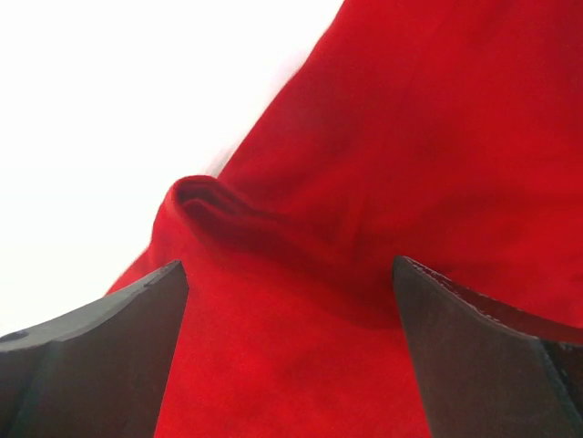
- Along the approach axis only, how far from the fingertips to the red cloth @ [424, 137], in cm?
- about 5.7 cm
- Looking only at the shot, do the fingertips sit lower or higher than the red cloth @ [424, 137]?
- lower
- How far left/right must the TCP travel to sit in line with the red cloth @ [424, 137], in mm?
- 64 mm right
